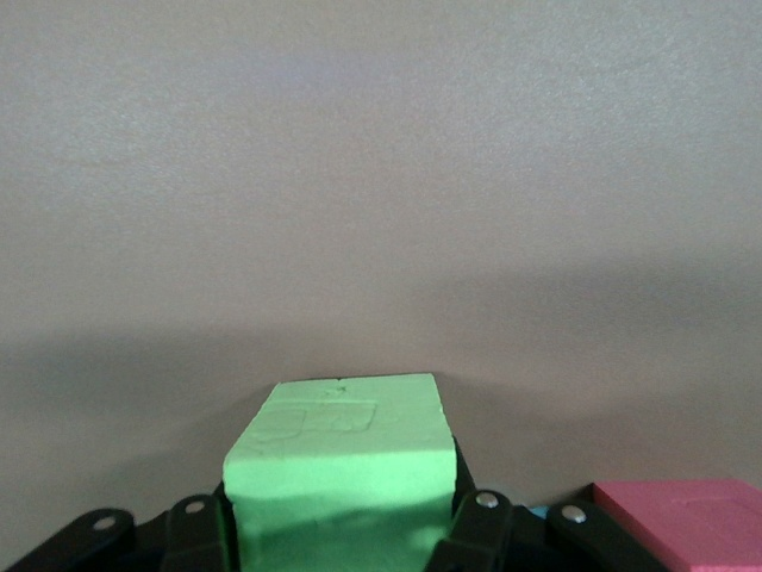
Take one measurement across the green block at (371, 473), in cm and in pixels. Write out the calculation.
True span ~ 5.7 cm
Endpoints: (224, 473), (455, 473)
Span in the image = 455 - 224 = 231 px
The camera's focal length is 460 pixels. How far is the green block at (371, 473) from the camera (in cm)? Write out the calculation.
Distance from the camera = focal length * true span / span in the image = 460 * 5.7 / 231 = 11.4 cm
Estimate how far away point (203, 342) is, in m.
0.181
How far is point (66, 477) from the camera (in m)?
0.190
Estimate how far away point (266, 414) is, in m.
0.143
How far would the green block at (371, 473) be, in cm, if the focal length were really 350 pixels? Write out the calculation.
Distance from the camera = focal length * true span / span in the image = 350 * 5.7 / 231 = 8.6 cm
